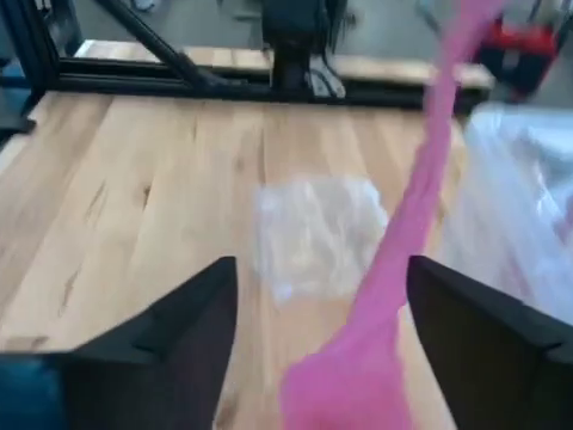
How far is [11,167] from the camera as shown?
1.455 feet

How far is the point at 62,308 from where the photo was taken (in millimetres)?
328

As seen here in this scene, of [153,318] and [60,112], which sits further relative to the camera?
[60,112]

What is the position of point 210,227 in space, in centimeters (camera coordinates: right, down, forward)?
(-7.9, 1.3, 40.9)

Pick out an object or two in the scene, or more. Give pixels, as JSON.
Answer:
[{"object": "bandage", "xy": [396, 263]}, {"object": "crumpled clear wrapper", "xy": [316, 233]}]

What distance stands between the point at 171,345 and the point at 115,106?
566mm

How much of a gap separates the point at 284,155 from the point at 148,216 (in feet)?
0.622

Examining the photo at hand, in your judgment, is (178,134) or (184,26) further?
(184,26)

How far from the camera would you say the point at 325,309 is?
1.152 ft

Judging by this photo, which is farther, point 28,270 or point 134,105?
point 134,105

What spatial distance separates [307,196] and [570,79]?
3120 millimetres

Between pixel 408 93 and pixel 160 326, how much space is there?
2.119 ft

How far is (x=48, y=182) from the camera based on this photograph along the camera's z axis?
0.434m

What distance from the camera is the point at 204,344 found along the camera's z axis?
0.077m

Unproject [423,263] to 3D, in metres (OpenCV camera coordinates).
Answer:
(0.035, 0.012, 0.100)

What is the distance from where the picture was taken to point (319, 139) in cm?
54.0

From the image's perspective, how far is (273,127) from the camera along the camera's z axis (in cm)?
55.1

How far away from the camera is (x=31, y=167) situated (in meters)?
0.447
